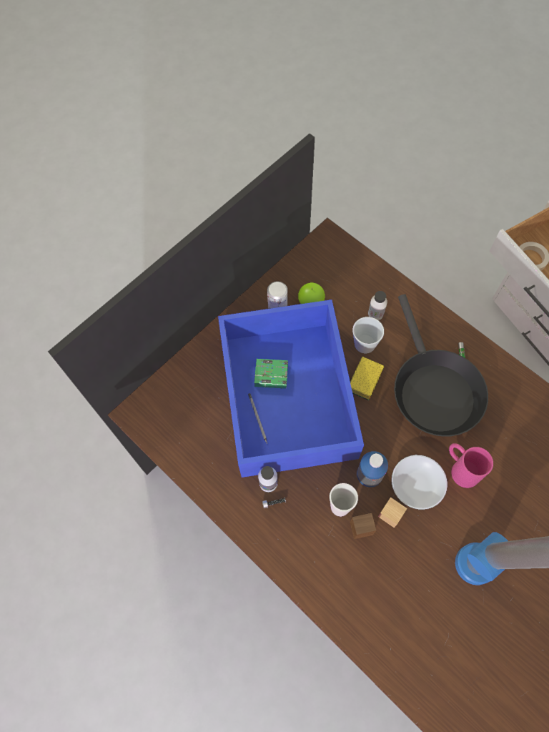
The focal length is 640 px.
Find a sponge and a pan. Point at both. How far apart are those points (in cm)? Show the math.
Sponge: at (366, 378), depth ≈ 168.9 cm
Pan: at (439, 387), depth ≈ 170.4 cm
Offset in the image plane ≈ 19.7 cm
Depth offset = 170.4 - 168.9 = 1.5 cm
Total distance = sqrt(offset in the image plane^2 + depth offset^2) = sqrt(19.7^2 + 1.5^2) = 19.8 cm
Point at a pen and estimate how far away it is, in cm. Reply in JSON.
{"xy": [257, 417], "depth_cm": 167.3}
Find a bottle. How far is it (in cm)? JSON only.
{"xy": [377, 305], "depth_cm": 172.5}
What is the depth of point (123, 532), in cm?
236.4
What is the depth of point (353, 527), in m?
1.524
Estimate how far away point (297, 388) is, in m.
1.712
